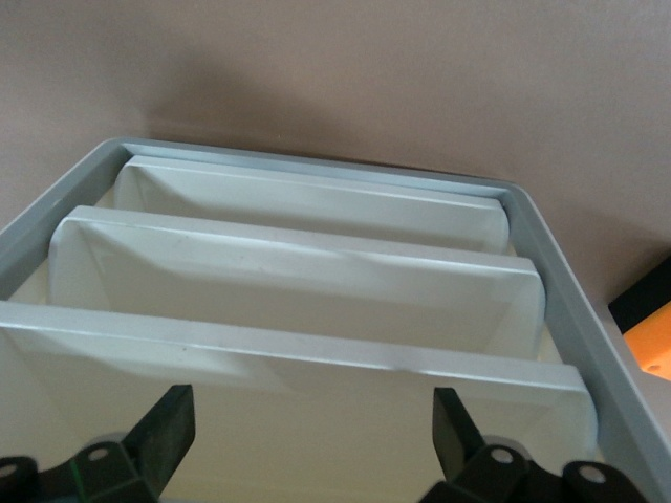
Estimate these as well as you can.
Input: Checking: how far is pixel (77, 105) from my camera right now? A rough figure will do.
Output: Pixel (77, 105) sits about 27 centimetres away.
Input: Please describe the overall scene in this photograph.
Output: A grey-framed unit containing several white, open-topped compartments stands on or against a plain brownish surface. Two black gripper fingers are visible at the bottom of the view. Part of a black and orange object appears at the right edge.
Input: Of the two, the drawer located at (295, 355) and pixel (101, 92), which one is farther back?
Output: Pixel (101, 92), it's more distant.
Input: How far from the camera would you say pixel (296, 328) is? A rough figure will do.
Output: 25 centimetres.
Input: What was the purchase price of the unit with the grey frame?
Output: The purchase price cannot be determined from the photograph.
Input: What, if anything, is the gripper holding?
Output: The gripper does not appear to be holding anything.
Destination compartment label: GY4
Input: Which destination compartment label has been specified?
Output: The specified destination compartment label is GY4.
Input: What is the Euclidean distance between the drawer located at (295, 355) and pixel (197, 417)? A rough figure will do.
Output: Roughly 7 centimetres in a straight line.
